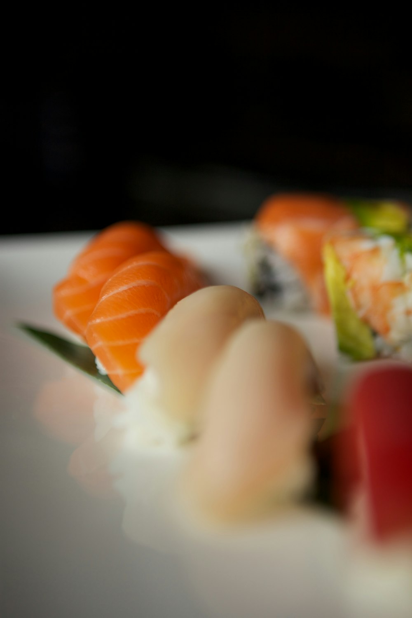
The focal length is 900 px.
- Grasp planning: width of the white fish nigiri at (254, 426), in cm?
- 2.9 centimeters, roughly.
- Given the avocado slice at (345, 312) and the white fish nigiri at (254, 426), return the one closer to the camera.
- The white fish nigiri is nearer.
